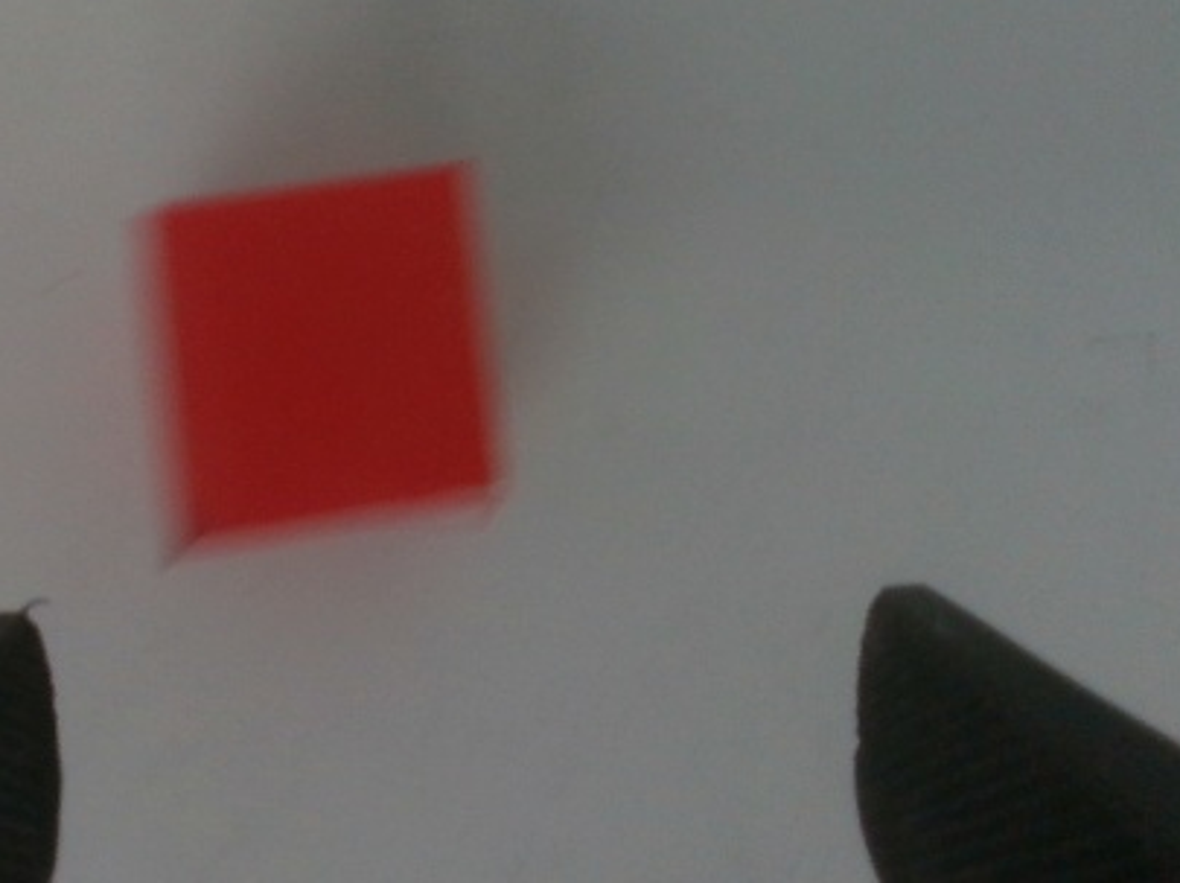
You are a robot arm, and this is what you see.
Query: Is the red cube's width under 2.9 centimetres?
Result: No.
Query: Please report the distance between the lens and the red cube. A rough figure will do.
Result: Approximately 20 centimetres.
